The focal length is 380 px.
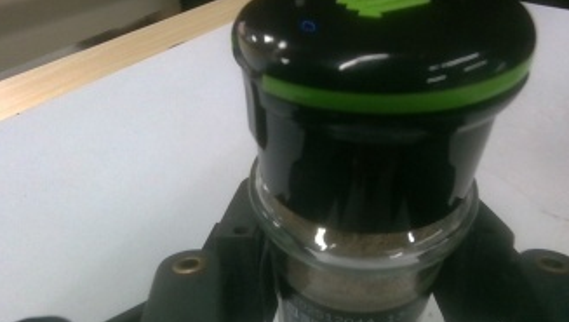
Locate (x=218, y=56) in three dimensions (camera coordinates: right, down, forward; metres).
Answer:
(-0.050, -0.080, 0.298)

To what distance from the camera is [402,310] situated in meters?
0.066

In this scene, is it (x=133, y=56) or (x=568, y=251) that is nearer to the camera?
(x=568, y=251)

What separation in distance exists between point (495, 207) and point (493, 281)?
0.408ft

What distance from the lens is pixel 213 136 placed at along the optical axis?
0.221 m

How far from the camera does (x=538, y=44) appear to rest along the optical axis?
0.305m

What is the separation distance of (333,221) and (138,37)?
1.264ft

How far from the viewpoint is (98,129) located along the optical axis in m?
0.229

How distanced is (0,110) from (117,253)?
8.07 inches

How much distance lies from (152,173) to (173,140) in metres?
0.028

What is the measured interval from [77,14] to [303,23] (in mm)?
1541

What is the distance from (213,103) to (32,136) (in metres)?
0.103

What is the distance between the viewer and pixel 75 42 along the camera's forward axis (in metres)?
1.365

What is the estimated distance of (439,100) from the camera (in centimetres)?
3.9

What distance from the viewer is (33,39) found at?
126.1 cm

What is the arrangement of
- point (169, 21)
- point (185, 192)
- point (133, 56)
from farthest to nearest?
point (169, 21) > point (133, 56) > point (185, 192)

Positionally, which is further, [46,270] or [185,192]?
[185,192]

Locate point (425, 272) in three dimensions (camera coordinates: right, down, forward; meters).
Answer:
(0.023, 0.018, 0.060)

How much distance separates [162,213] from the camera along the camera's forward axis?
0.177 metres

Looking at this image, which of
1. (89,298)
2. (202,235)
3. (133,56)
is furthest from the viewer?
(133,56)

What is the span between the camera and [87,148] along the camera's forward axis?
0.216 meters

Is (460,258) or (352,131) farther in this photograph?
(460,258)

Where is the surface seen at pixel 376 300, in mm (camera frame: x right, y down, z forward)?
(15, 23, 61)
